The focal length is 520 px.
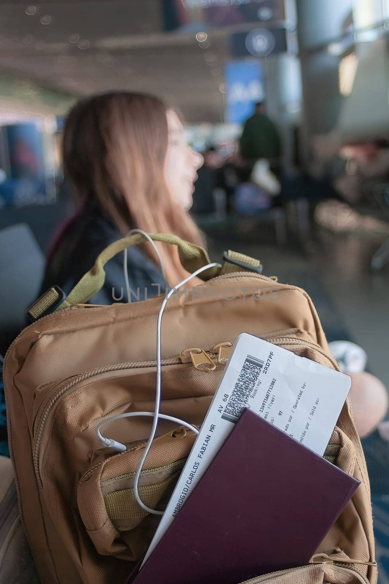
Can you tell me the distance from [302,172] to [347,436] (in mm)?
4732

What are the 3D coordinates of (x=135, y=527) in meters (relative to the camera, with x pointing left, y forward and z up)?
(0.07, 0.59, -0.27)

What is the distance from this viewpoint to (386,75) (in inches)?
184

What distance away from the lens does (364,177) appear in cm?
419

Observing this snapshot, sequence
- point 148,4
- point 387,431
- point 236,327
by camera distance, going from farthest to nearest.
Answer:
point 148,4, point 387,431, point 236,327

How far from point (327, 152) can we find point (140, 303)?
490 centimetres

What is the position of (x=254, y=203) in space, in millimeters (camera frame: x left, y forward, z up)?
(-629, 5473, 928)

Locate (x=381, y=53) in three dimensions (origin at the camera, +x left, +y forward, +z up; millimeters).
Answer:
(-1675, 4699, 2141)

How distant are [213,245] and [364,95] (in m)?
2.16

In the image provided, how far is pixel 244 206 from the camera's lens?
5492 millimetres

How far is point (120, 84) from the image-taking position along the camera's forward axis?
14.3m

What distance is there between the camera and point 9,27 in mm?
8930

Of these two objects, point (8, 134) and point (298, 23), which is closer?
point (8, 134)

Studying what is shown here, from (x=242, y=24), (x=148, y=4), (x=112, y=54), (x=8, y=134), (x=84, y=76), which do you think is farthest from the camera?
(x=84, y=76)

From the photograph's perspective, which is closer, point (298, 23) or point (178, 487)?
point (178, 487)

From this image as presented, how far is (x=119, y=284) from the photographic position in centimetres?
98

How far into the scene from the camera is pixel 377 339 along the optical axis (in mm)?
2326

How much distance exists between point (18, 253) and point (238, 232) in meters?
4.09

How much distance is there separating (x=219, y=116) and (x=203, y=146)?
39.9 feet

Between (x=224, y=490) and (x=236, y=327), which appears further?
(x=236, y=327)

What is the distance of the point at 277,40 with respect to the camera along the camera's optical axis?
17.4ft

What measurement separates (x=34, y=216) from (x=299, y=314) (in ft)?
7.01

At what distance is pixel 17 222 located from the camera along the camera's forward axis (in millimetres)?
2381
